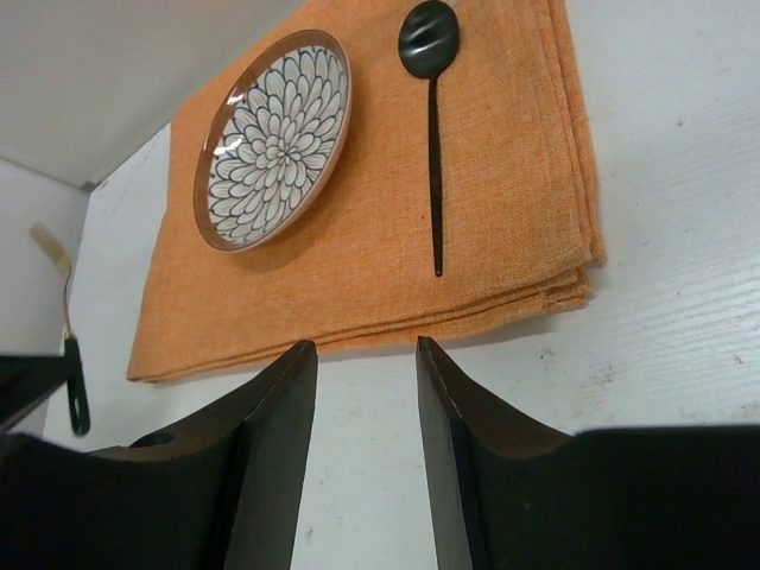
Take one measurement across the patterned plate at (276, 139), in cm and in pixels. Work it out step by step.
Actual span ≈ 20.0 cm
Edges: (209, 243), (338, 42)
Apparent span = √((338 - 209)² + (243 - 42)²) = 239 px
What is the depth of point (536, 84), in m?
0.267
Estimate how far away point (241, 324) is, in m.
0.391
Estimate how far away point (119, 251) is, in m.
0.651
